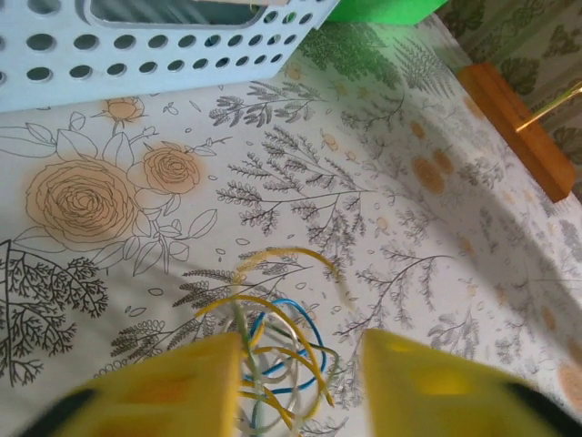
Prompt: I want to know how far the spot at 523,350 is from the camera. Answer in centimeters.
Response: 26.1 cm

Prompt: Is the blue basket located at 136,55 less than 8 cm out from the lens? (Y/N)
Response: N

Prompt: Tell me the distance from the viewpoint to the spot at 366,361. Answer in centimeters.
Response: 8.8 cm

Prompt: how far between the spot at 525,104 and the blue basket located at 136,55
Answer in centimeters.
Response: 63.7 cm

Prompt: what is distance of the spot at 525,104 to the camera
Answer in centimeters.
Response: 58.2 cm

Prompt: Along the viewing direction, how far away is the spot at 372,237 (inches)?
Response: 8.9 in

